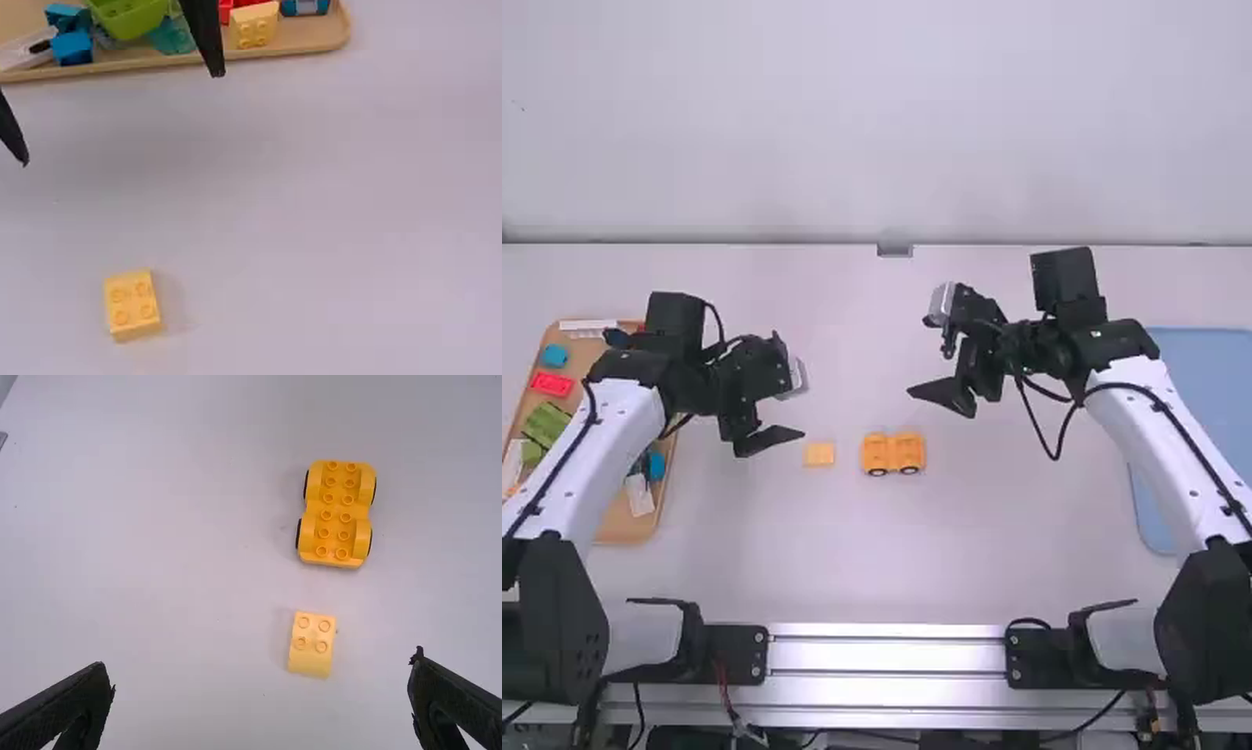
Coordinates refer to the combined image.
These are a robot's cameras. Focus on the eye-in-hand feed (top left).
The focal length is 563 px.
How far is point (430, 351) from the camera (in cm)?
36.5
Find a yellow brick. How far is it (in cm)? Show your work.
Pixel: (255, 21)
Opposite edges: (230, 30), (279, 20)
Size in the image = sqrt((279 - 230)^2 + (30 - 20)^2) = 50 px
True size: about 4.6 cm
Depth = focal length * true size / size in the image = 563 * 4.6 / 50 = 51.8 cm
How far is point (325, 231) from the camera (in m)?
0.416
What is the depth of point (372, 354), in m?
0.363
